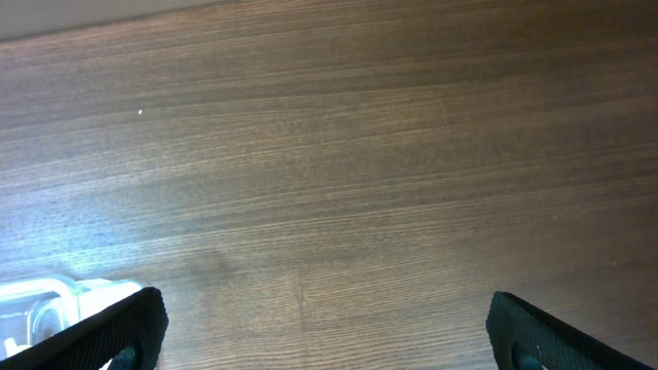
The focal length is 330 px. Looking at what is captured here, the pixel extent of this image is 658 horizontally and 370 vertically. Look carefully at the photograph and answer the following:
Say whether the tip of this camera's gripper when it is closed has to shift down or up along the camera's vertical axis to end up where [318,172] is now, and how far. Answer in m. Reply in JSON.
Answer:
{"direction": "up", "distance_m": 0.046}

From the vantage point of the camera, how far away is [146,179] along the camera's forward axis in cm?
31.8

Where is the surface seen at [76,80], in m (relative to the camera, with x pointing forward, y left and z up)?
(0.337, 0.254, 0.105)

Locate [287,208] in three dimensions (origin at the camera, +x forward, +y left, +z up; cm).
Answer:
(31.2, 3.6, -2.3)

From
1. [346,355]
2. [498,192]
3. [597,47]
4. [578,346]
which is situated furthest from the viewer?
[597,47]

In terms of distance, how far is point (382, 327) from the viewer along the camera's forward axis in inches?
11.53

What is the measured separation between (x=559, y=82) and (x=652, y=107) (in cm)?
9.2

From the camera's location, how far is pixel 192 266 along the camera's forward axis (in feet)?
0.995

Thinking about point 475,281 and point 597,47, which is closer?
point 475,281

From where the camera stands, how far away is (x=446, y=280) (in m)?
0.300

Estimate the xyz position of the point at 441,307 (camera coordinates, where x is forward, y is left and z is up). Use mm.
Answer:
(295, -103, -110)

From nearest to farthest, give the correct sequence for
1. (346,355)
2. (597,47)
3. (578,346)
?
1. (578,346)
2. (346,355)
3. (597,47)

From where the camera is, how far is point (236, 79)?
0.336 m

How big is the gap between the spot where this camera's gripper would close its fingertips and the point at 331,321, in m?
0.217

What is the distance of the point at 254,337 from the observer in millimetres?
292

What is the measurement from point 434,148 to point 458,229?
0.262 ft

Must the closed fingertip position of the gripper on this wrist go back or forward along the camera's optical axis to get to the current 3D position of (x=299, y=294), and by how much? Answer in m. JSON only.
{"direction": "forward", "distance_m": 0.204}

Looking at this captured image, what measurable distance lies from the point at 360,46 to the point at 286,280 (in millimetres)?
242

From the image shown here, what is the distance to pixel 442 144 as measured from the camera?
1.059 ft

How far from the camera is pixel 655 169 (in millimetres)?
318

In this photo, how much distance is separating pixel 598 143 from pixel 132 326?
15.88 inches

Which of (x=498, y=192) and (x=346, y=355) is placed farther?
(x=498, y=192)

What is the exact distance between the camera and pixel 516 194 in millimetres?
314

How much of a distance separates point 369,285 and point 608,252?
0.222 metres

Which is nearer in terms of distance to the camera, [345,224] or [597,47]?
[345,224]

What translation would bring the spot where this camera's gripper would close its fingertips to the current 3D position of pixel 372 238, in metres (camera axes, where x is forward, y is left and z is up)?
(0.212, -0.043, -0.016)

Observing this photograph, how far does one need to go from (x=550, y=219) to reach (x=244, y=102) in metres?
0.314
